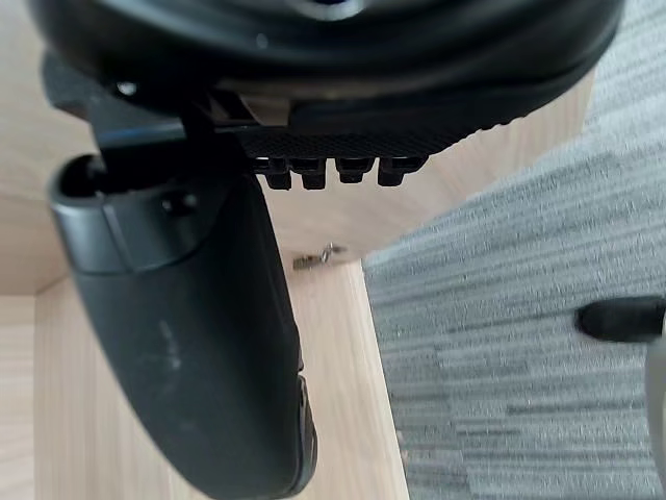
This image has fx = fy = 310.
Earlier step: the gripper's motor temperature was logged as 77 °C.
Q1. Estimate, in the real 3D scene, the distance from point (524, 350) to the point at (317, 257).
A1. It comes to 38.9 cm.

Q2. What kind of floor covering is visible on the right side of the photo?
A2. Grey streaked carpet

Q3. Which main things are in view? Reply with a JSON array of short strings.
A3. ["black gripper parts", "light wood surface", "grey streaked carpet", "small metal fitting", "dark rounded object at the right edge"]

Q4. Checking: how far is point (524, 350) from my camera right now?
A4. Around 52.9 cm.

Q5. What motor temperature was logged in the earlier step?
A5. 77 °C

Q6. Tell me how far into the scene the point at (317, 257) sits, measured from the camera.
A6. I'd say 56.9 cm.

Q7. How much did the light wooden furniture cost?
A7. The photo can't tell me what the wooden furniture cost.

